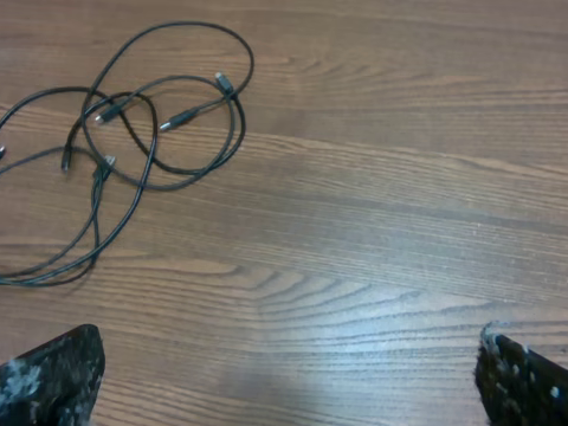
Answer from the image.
Query: Depth of the surface at (64, 95) from the viewer?
Result: 49.2 centimeters
Query: Quick check: how far is the surface at (236, 166) from the surface at (148, 401)?
Result: 25.0 centimeters
Query: Estimate how far from the lens the surface at (352, 176) is.
Result: 42.7 centimeters
Query: Say the depth of the surface at (103, 165).
Result: 44.4 centimeters
Query: What's the distance to the surface at (483, 30) from the camera position?
Result: 50.9 centimeters
Query: I want to know how far the surface at (148, 401) is from the camera.
Result: 34.5 centimeters
Query: I'd like the distance from the camera to the surface at (367, 227).
Result: 40.2 centimeters
